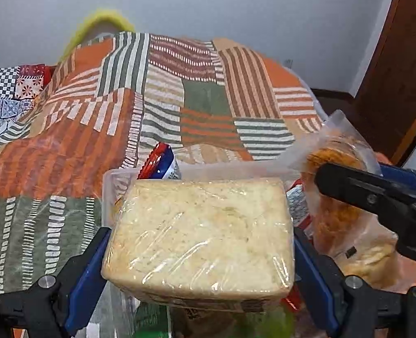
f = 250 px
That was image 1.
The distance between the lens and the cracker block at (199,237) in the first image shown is 0.092 metres.
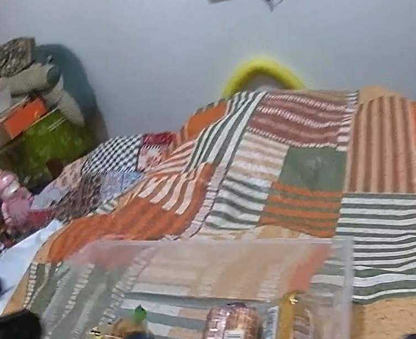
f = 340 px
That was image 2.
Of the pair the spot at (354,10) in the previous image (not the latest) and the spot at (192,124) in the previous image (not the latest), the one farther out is the spot at (354,10) in the previous image (not the latest).
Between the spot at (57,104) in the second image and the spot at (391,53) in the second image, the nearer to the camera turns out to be the spot at (391,53) in the second image.
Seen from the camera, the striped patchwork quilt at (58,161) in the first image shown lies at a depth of 0.256 metres.
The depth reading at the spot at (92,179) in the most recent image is 1.124 metres.
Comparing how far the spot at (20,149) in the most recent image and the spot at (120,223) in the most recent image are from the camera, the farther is the spot at (20,149) in the most recent image.
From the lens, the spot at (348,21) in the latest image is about 1.299 metres away.
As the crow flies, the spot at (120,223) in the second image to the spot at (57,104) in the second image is 1.403 metres.
